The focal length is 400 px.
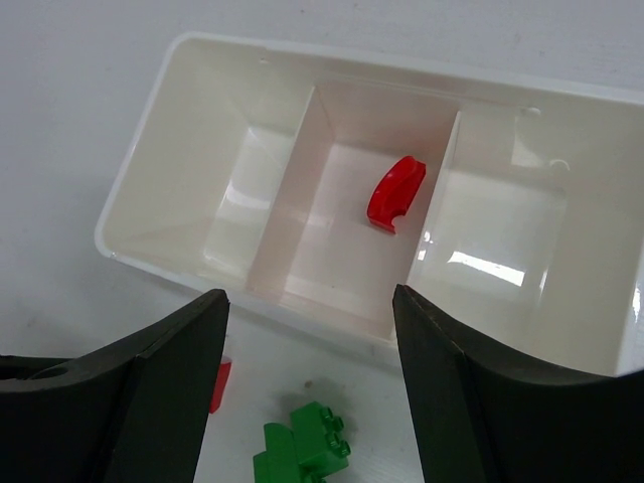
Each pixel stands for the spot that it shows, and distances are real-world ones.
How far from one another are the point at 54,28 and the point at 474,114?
42.7 centimetres

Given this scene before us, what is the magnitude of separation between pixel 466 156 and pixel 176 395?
0.22 m

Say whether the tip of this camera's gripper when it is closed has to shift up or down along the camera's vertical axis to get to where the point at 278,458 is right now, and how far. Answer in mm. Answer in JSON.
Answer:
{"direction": "down", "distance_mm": 104}

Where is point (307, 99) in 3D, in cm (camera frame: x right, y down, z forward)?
(-1.1, -9.3, 25.5)

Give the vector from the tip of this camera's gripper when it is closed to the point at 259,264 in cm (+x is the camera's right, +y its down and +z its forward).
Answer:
(-3.2, -0.8, 8.0)

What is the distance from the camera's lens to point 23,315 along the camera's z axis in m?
0.34

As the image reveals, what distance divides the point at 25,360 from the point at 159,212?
0.12m

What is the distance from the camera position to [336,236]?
280mm

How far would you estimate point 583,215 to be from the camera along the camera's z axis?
8.70 inches

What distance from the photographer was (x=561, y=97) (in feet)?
0.58

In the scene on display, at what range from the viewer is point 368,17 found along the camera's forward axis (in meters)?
0.31

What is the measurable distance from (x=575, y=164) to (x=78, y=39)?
44.6 cm

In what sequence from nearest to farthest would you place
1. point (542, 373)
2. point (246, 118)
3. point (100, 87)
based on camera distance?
point (542, 373)
point (246, 118)
point (100, 87)

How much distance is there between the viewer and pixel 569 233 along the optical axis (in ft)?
0.77

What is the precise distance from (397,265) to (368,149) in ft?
0.28

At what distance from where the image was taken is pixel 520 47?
0.914ft

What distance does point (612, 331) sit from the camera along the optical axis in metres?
0.16

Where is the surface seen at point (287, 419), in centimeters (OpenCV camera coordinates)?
(-2.5, 11.9, 26.9)

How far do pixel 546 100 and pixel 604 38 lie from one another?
0.14 metres

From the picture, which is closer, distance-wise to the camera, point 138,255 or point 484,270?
point 138,255

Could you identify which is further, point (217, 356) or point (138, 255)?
point (138, 255)

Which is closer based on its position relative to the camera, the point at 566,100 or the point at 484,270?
the point at 566,100

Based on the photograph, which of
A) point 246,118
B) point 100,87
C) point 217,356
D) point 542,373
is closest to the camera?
point 542,373

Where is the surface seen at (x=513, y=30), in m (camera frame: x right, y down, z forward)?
(0.136, -0.153, 0.282)

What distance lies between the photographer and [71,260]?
13.30 inches

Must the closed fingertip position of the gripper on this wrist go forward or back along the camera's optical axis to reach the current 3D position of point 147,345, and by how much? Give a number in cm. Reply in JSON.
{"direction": "back", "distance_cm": 5.8}

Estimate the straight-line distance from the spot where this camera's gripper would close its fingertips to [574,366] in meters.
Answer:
0.13
